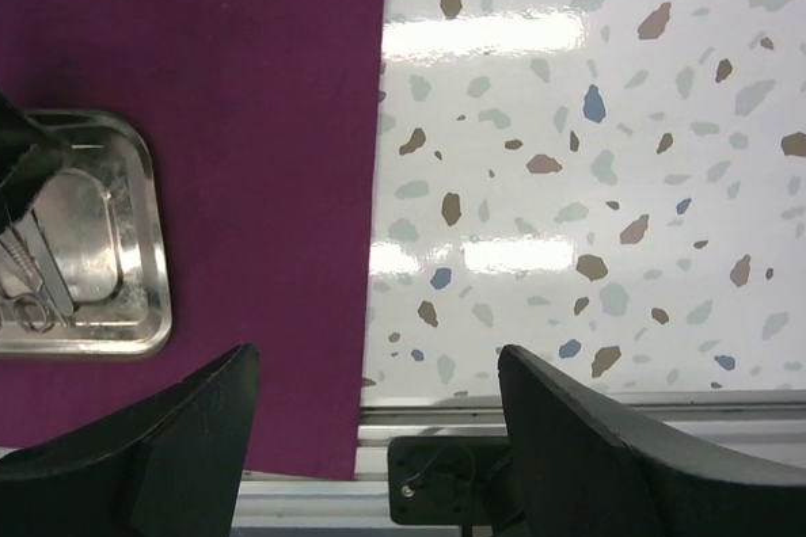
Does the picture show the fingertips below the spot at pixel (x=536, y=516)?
no
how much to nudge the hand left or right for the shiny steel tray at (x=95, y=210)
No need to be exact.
left: 19 cm
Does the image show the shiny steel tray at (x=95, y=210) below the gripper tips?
no
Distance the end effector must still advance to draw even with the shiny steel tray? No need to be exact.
approx. 18 cm
